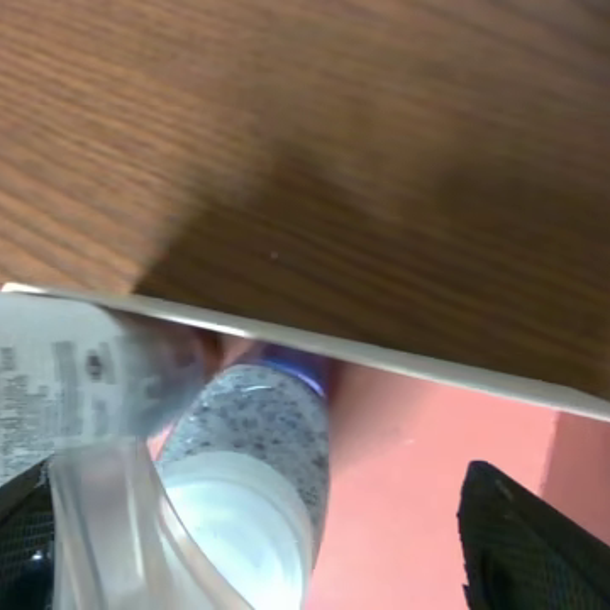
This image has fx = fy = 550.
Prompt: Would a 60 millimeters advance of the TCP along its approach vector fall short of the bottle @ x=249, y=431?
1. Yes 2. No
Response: 2. No

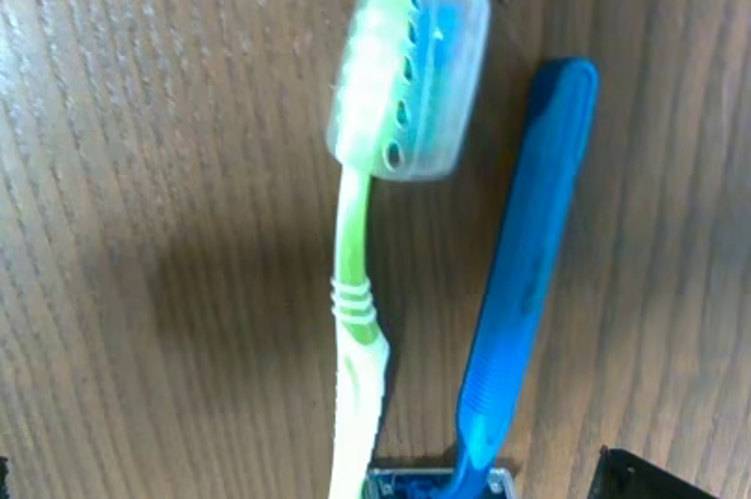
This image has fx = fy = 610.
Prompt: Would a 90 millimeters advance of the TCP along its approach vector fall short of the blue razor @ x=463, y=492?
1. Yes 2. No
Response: 2. No

